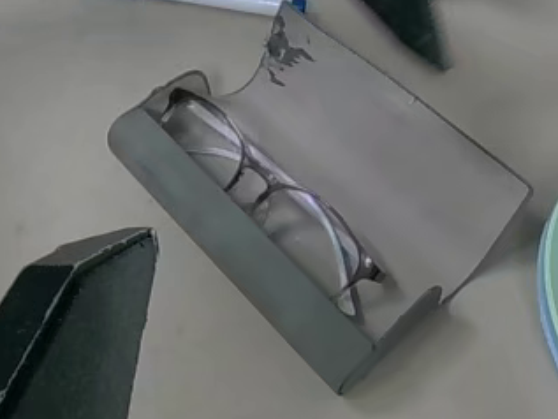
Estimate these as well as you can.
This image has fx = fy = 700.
Depth-wise, which is further back, the spot at pixel (178, 356) or the open case near (419, 169)?
the open case near (419, 169)
depth from camera for the spot at pixel (548, 307)
Round it.
0.26 meters
Tell me how far into the scene the spot at pixel (476, 62) sits, measured from the camera. Round it.
0.37 meters
Is the spot at pixel (51, 356) nearer than 0.1 meters to the camera or not?
yes
What's the straight distance from the spot at pixel (51, 356) over to the open case near (419, 169)? Round it.
0.26 meters
Estimate the camera's range to the spot at pixel (289, 74). Round it.
0.35 meters
what is distance of the spot at pixel (345, 138) to the camera
Round it.
0.33 meters
